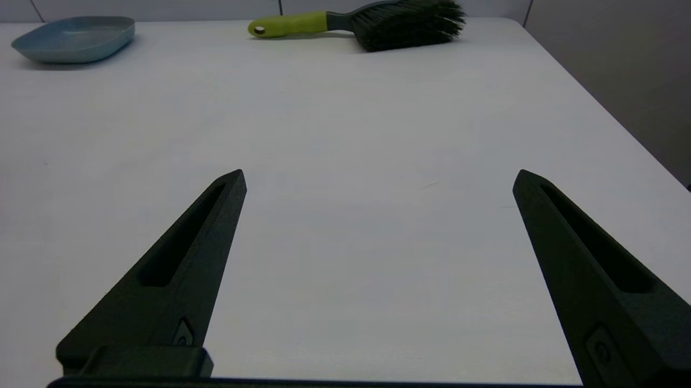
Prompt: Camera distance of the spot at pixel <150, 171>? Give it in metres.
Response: 0.338

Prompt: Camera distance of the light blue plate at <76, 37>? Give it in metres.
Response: 0.607

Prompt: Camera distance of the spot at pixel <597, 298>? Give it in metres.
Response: 0.078

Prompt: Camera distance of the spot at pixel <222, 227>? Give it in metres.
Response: 0.103

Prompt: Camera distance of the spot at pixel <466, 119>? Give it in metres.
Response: 0.387

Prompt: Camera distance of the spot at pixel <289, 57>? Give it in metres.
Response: 0.519

